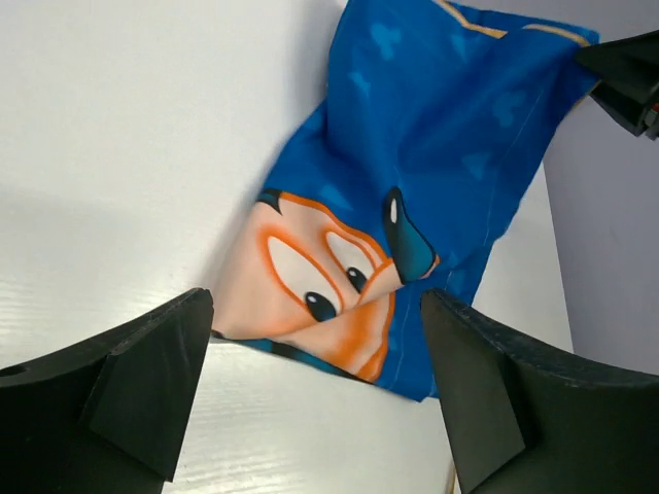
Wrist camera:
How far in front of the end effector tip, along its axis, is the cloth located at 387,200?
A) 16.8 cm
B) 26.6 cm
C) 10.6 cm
A
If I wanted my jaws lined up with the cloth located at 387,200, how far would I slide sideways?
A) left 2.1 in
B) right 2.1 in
B
